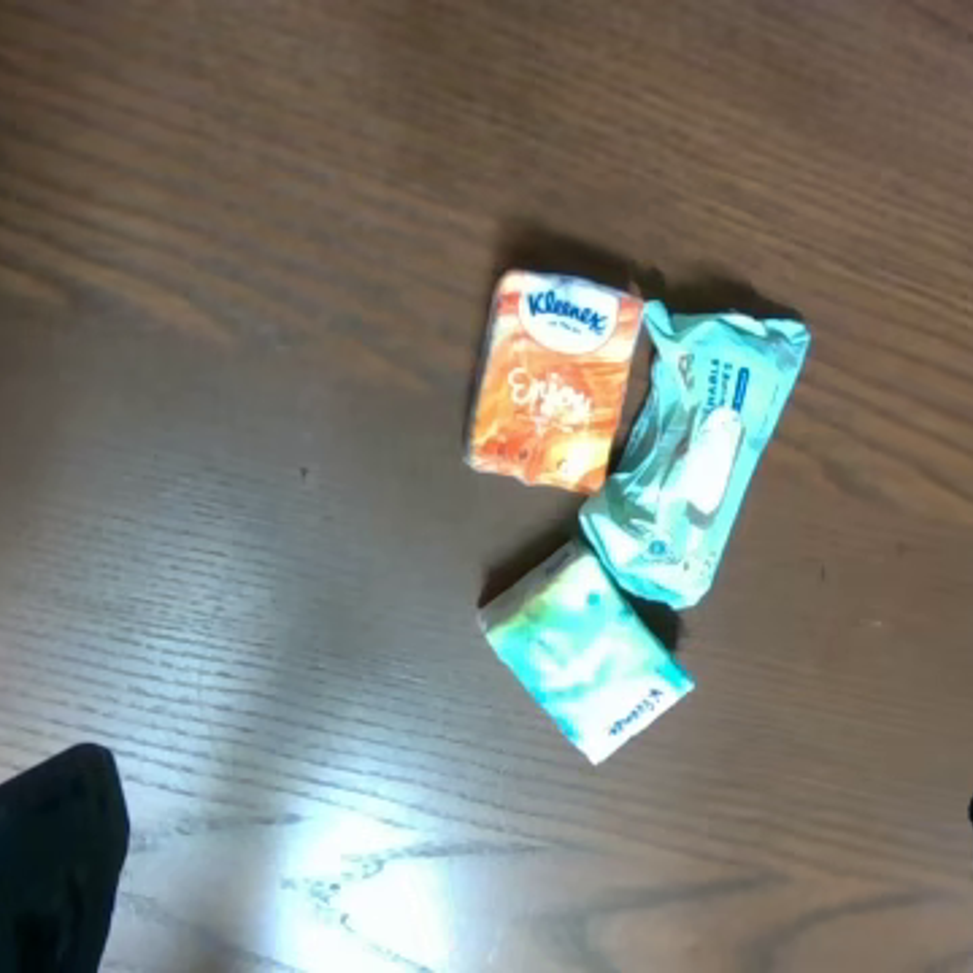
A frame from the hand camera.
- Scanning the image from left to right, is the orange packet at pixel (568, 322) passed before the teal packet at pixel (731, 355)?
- Yes.
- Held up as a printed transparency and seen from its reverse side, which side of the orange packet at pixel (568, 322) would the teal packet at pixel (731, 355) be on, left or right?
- Left.
